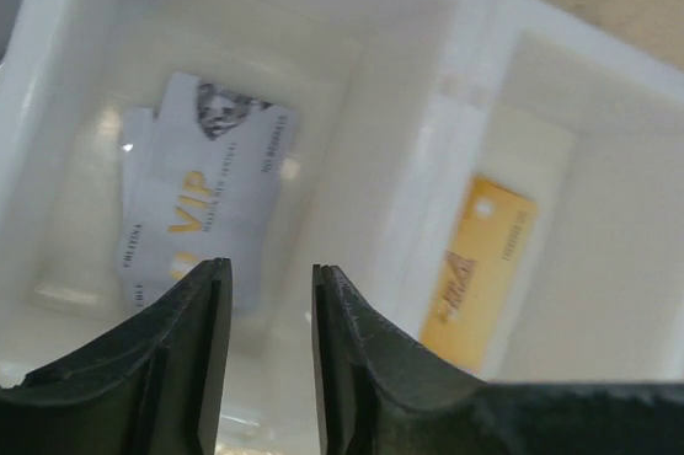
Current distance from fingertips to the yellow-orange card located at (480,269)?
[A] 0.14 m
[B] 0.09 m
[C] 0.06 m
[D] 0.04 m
[A]
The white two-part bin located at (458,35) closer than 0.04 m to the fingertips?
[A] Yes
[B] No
[B]
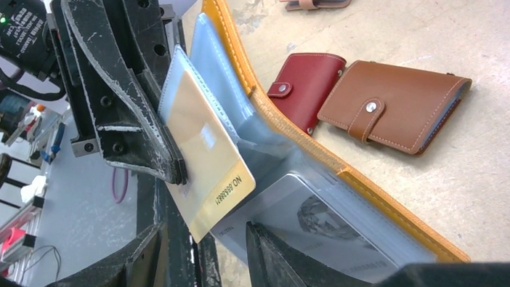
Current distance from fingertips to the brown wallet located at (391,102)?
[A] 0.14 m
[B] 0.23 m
[B]
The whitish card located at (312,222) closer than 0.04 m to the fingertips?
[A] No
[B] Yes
[A]
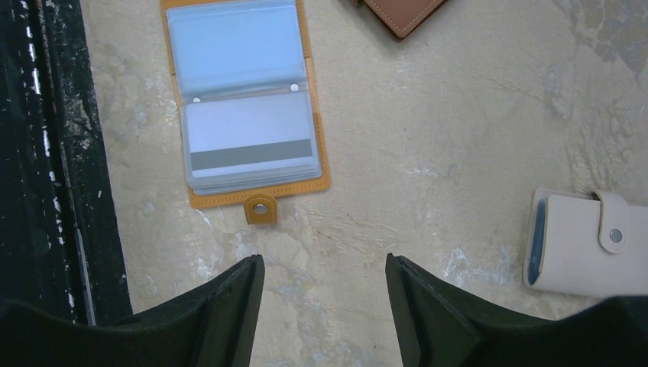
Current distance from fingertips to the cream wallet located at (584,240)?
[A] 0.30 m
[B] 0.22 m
[B]
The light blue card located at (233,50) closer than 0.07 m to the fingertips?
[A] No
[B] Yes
[A]
